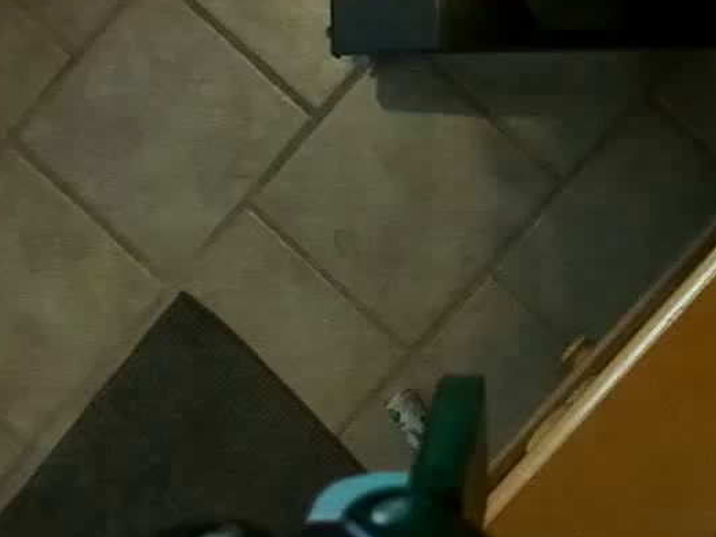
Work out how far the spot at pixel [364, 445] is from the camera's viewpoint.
1.48 m.

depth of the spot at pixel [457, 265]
1.43 m.

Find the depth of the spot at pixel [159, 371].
1.57 m.

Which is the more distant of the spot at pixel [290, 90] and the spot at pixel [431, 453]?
The spot at pixel [290, 90].

